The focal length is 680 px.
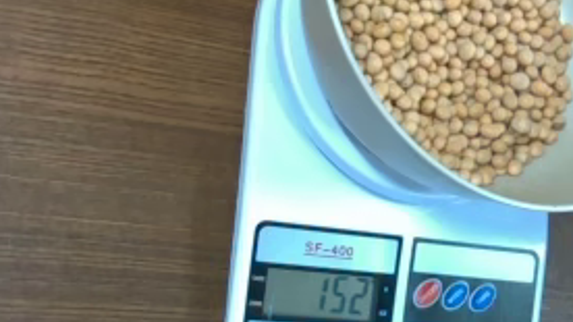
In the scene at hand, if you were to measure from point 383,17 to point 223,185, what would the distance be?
0.324ft

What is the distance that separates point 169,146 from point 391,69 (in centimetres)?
10.1

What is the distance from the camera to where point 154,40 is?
0.981ft

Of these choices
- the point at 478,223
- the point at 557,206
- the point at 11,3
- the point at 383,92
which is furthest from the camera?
the point at 478,223

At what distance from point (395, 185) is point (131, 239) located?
0.368 feet

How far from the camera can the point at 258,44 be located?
0.296 metres

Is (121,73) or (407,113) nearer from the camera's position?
(407,113)

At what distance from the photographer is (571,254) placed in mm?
351

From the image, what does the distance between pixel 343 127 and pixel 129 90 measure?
94 mm

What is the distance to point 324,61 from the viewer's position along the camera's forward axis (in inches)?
9.05

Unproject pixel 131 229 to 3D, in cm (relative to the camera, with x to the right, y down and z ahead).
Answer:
(-6.5, 2.9, 28.3)

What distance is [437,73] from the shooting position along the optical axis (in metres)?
0.273

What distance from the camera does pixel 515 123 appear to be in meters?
0.280

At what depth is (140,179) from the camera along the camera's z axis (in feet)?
0.941

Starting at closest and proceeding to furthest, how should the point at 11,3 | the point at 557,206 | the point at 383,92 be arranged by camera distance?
the point at 557,206, the point at 383,92, the point at 11,3

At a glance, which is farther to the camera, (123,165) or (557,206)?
(123,165)

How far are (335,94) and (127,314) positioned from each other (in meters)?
0.126

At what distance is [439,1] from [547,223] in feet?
0.464

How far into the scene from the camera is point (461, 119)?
27.4 centimetres

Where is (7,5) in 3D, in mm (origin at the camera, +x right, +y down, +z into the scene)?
(-116, -65, 282)

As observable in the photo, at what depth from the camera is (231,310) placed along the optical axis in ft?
0.898

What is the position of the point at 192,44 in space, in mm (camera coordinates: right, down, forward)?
(-42, -52, 304)

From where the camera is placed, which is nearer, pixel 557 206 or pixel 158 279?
pixel 557 206
